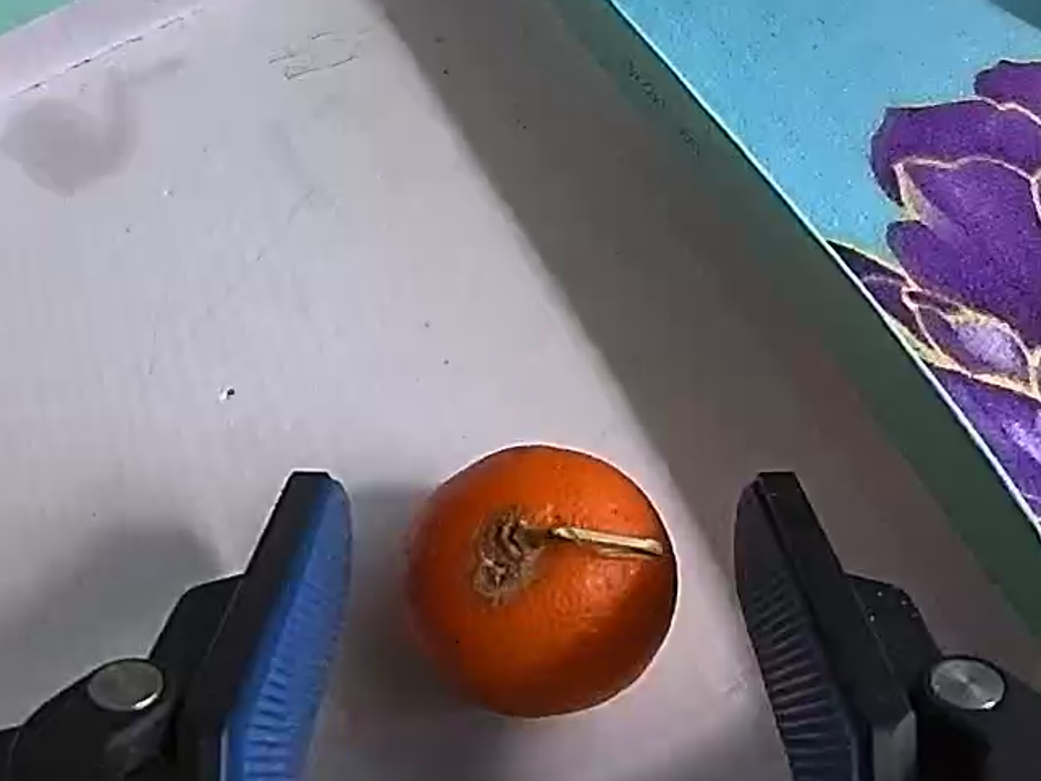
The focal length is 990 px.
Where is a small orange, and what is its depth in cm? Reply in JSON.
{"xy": [535, 616], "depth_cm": 11.2}
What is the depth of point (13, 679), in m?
0.135
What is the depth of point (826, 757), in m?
0.077
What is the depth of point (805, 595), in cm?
9.1
